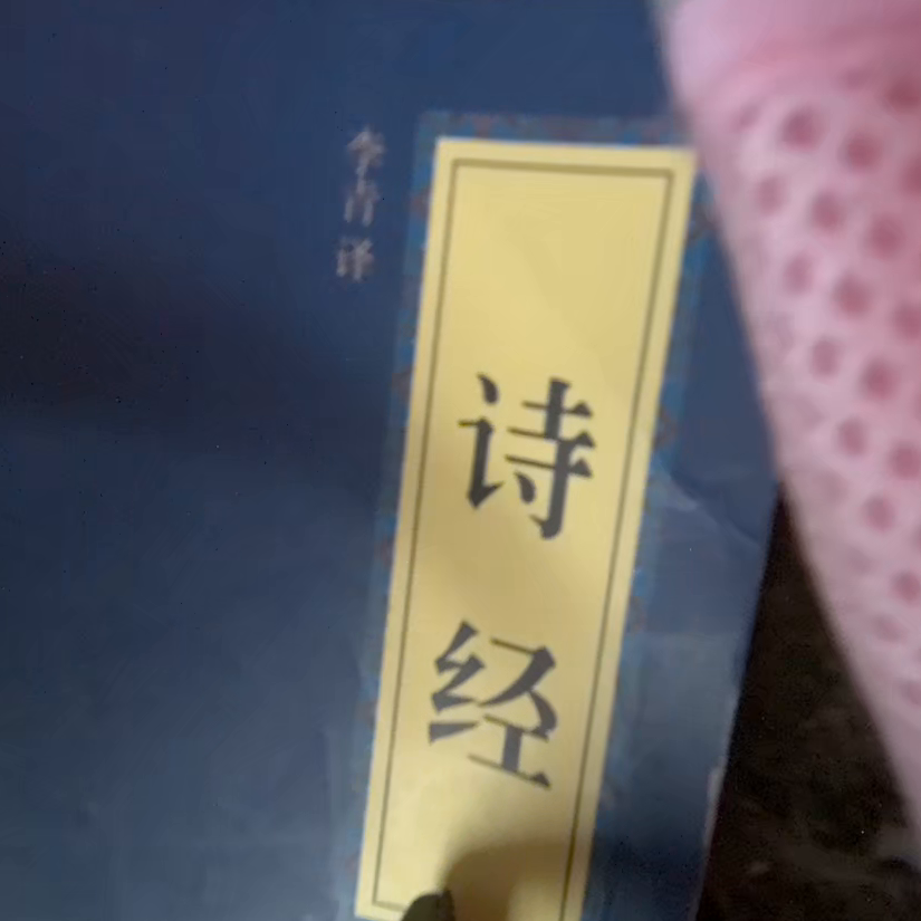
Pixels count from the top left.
<question>How long do you think the yellow label at <557, 226> is? Tell me briefly.</question>
<answer>Probably 8 cm.</answer>
<question>How far is the yellow label at <557, 226> from me, looking through this camera? Tell me briefly.</question>
<answer>I'd estimate 8 cm.</answer>
